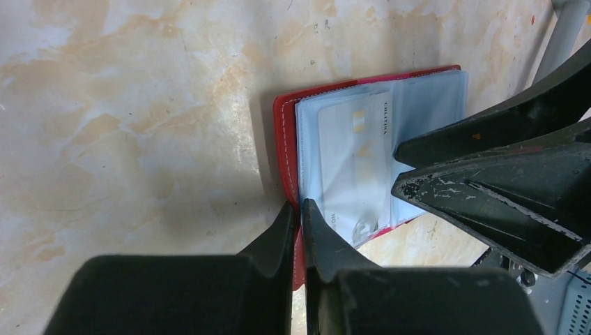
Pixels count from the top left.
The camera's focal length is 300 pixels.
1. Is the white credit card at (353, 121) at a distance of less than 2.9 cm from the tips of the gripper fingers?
no
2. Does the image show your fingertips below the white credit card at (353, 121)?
yes
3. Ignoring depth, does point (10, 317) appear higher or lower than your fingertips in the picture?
lower
